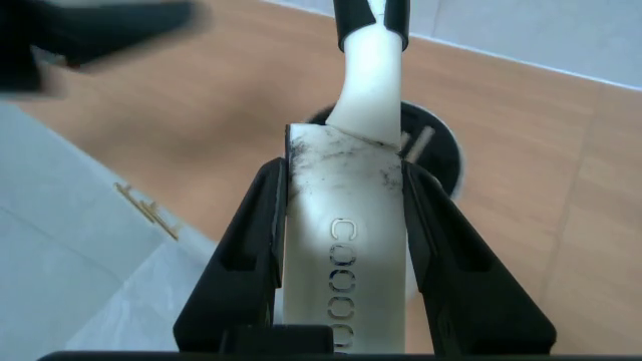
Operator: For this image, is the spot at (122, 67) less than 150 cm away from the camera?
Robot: yes
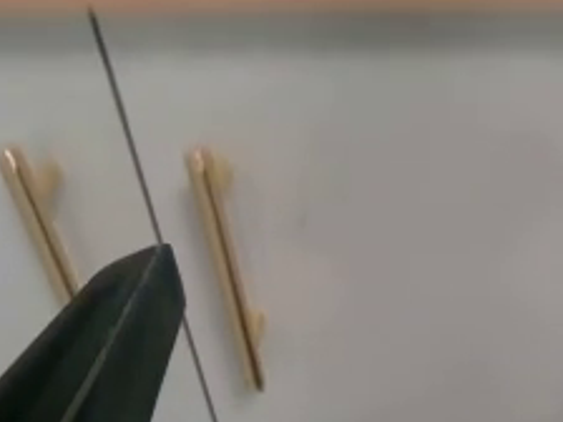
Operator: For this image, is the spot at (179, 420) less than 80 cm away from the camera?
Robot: yes
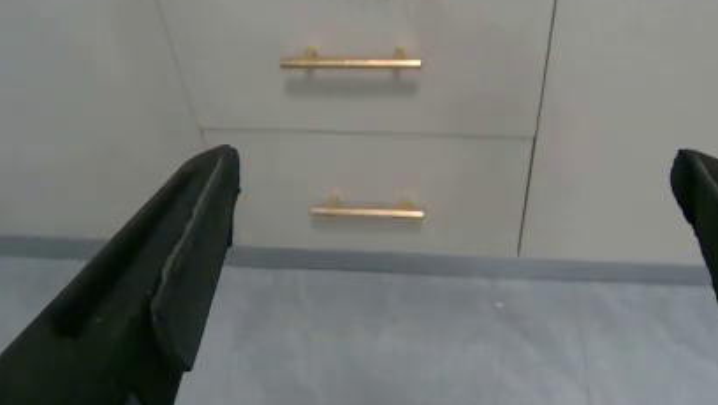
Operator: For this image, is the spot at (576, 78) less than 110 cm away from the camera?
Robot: yes
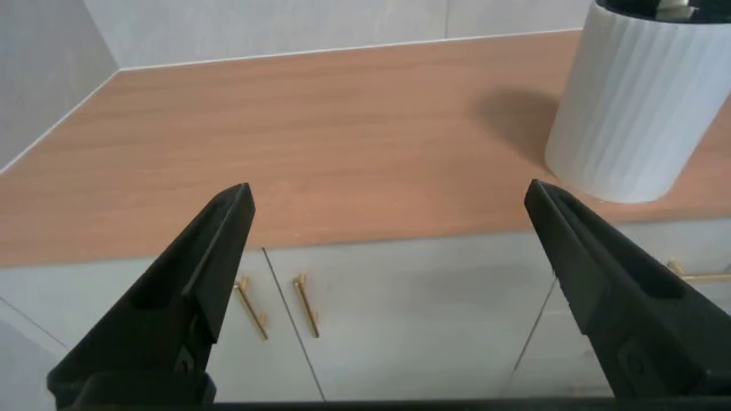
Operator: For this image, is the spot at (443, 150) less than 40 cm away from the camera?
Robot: no
